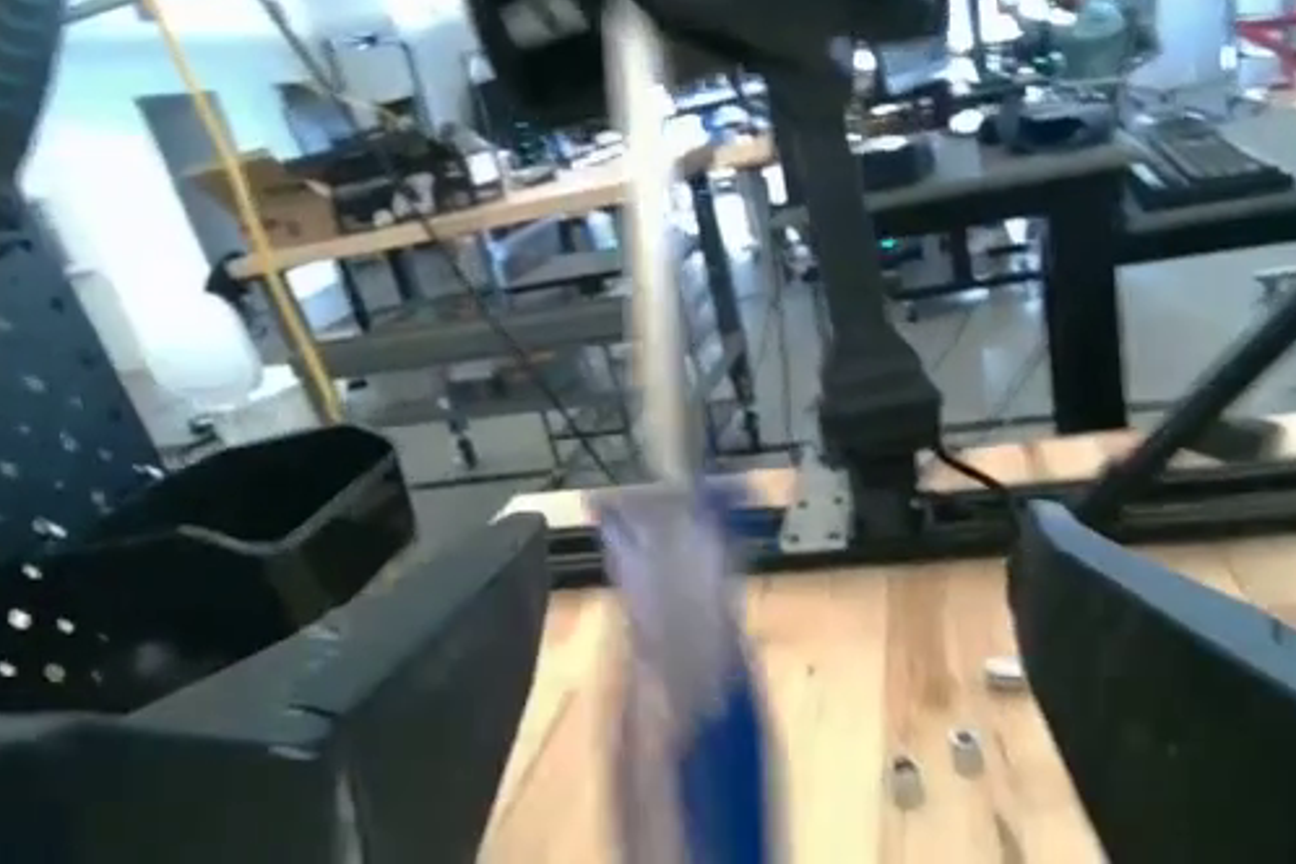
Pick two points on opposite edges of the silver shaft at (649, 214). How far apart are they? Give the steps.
Real size ≈ 8.4 cm
Edge pixels: (630, 2), (673, 481)
Apparent size = √((673 − 630)² + (481 − 2)²) = 481 px
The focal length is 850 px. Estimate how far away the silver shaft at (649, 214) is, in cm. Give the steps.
Depth = focal length × real size ÷ apparent size = 850 × 8.4 ÷ 481 = 14.8 cm
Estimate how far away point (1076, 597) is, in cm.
9.0
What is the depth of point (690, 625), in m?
0.139
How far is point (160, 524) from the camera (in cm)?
35.7
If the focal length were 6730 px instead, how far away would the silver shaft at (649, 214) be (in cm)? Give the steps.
Depth = focal length × real size ÷ apparent size = 6730 × 8.4 ÷ 481 = 117.5 cm
